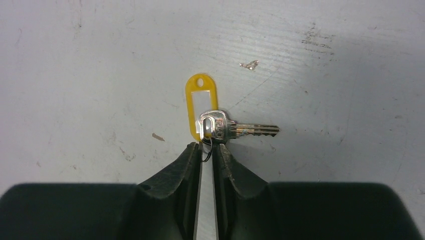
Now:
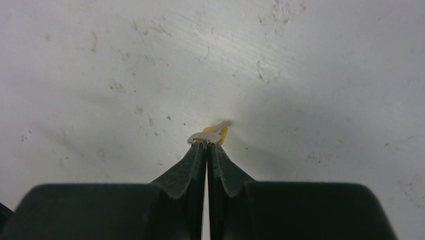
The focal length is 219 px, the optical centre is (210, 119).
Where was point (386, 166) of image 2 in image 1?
out of view
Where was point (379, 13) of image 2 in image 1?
out of view
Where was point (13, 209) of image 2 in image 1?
on the gripper
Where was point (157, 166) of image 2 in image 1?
out of view
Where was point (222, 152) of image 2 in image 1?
on the gripper
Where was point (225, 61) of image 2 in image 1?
out of view
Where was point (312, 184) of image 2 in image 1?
on the gripper
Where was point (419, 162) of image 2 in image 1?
out of view
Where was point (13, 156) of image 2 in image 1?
out of view
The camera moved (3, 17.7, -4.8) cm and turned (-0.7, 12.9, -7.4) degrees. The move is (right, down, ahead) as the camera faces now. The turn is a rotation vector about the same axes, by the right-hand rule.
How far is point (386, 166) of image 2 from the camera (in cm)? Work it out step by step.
Same point in image 1: out of view, so can't triangulate
Depth: about 17.9 cm
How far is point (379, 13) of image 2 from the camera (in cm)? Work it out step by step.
Same point in image 1: out of view, so can't triangulate
Depth: about 16.5 cm
